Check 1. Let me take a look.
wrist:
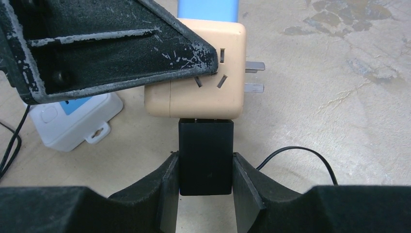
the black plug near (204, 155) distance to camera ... 5.1 inches.
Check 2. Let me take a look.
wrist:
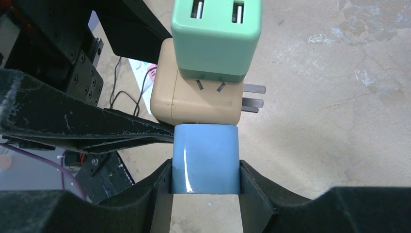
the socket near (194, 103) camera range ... 5.0 inches.
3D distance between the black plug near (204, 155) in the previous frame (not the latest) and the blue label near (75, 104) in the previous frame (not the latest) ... 6.1 inches.
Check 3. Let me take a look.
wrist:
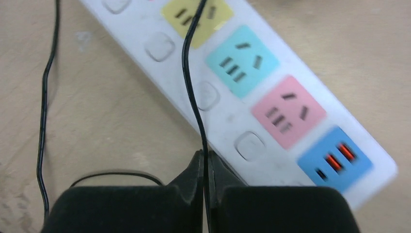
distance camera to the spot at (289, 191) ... 1.4 inches.
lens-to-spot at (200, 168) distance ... 4.4 inches.
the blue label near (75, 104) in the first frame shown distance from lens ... 8.1 inches.
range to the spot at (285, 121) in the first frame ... 7.9 inches.
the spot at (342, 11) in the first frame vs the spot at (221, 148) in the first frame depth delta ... 4.4 inches.
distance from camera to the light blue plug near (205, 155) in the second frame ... 4.9 inches.
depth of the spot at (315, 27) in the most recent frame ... 6.1 inches.
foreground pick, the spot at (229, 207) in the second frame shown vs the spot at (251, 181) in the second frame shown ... The spot at (251, 181) in the second frame shown.
